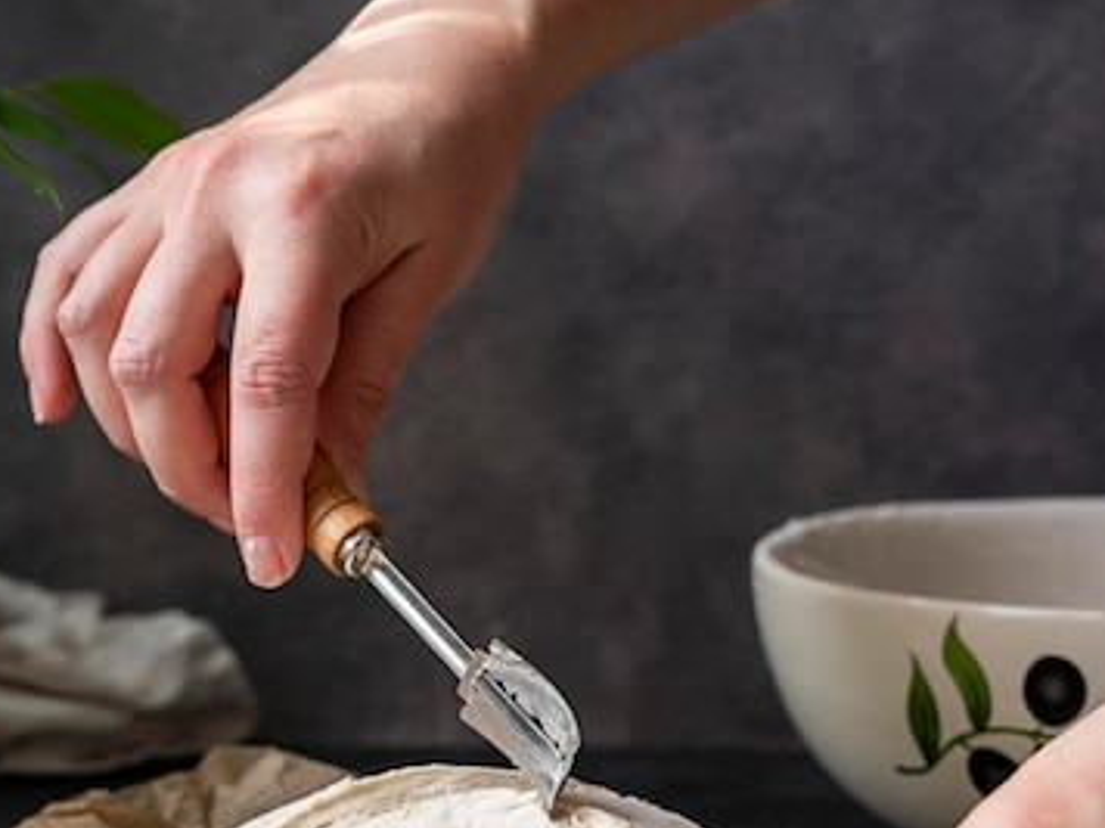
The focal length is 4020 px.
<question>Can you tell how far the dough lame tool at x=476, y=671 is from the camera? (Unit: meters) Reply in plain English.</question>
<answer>In camera coordinates, the dough lame tool at x=476, y=671 has a depth of 1.175 meters.</answer>
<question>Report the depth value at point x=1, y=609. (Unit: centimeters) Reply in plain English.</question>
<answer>Point x=1, y=609 appears at a camera distance of 167.4 centimeters.</answer>
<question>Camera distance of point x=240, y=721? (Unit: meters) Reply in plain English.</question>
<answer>The estimated depth of point x=240, y=721 from the camera is 1.697 meters.</answer>
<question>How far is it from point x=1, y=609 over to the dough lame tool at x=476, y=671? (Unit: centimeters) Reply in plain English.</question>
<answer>In the real scene, point x=1, y=609 and the dough lame tool at x=476, y=671 are separated by 53.7 centimeters, point to point.</answer>
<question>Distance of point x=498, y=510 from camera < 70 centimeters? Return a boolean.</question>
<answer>false</answer>
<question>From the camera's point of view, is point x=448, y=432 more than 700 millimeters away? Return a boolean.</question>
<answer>true</answer>
